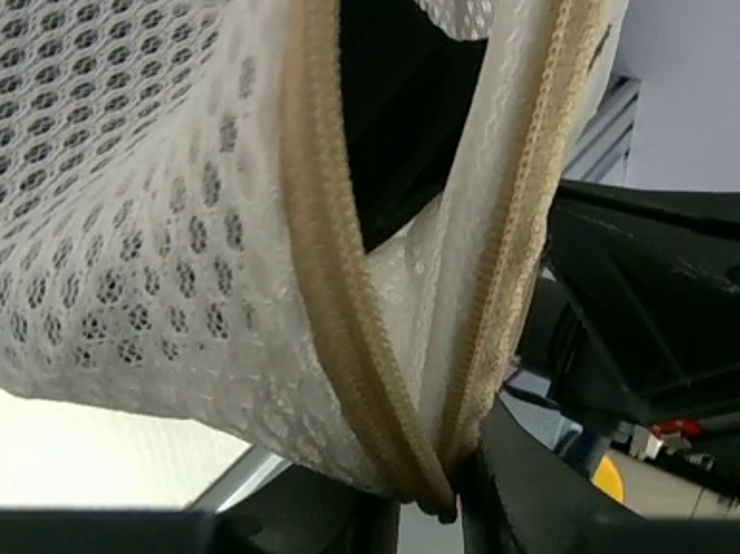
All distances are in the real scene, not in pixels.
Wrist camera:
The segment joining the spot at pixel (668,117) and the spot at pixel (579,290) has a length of 50 cm.
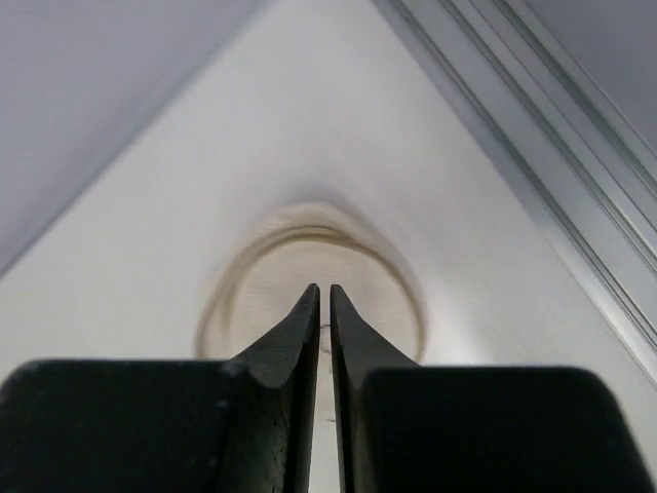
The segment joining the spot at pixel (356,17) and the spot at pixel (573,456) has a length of 38 cm.
